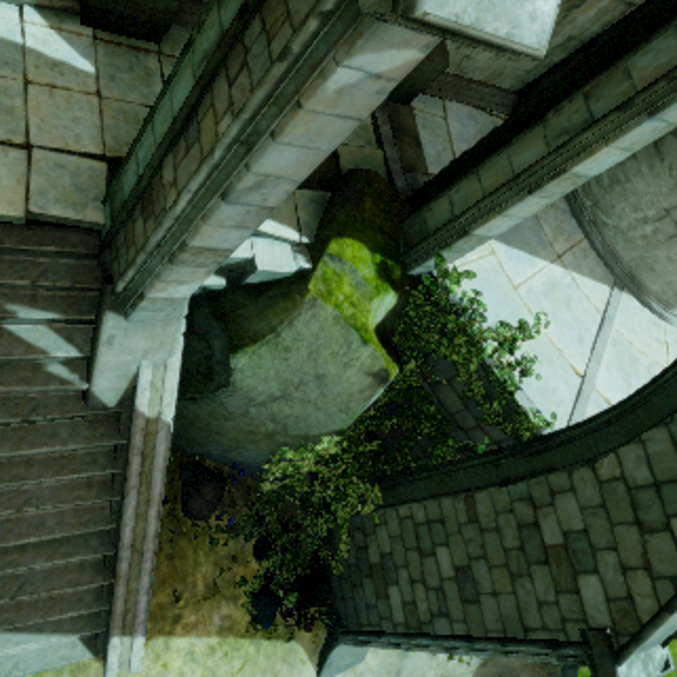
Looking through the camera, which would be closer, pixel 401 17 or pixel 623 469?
pixel 401 17

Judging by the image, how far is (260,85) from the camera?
4.24 m

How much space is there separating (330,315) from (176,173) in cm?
345

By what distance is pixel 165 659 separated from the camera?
31.1 ft

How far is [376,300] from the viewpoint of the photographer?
885cm

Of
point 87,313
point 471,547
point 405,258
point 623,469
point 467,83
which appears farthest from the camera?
point 467,83

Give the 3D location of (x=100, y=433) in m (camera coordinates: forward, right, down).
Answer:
(8.05, -2.87, 1.13)

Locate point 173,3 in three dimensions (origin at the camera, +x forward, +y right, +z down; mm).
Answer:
(7663, -1930, -3918)

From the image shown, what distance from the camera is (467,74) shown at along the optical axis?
36.9 feet

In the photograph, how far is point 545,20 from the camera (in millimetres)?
3382

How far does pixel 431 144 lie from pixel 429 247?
2536 millimetres

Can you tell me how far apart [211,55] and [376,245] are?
4.47 metres

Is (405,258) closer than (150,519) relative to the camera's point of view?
No

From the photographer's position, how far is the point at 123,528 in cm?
840

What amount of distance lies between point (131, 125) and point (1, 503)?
4.59 meters

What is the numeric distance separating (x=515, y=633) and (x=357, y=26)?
671 centimetres

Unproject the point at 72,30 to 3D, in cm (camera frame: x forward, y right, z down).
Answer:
(763, -311, -360)

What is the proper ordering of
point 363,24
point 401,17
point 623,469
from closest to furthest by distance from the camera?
point 401,17 → point 363,24 → point 623,469

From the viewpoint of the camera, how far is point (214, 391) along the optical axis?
9533mm

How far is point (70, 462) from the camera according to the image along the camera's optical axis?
26.2ft

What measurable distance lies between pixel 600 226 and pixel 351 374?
5.94 metres

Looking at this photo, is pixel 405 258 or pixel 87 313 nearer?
pixel 87 313

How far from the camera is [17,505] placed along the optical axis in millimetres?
7746
